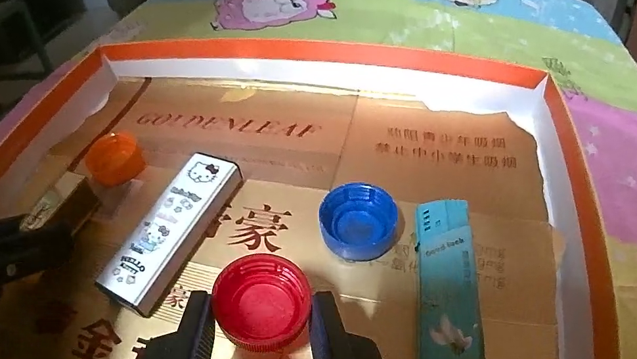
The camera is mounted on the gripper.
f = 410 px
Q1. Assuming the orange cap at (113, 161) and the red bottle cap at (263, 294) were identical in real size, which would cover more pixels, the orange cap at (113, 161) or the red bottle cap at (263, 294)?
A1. the red bottle cap

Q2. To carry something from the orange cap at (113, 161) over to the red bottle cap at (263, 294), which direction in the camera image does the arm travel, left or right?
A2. right

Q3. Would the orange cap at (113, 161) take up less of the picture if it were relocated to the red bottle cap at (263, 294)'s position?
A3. no

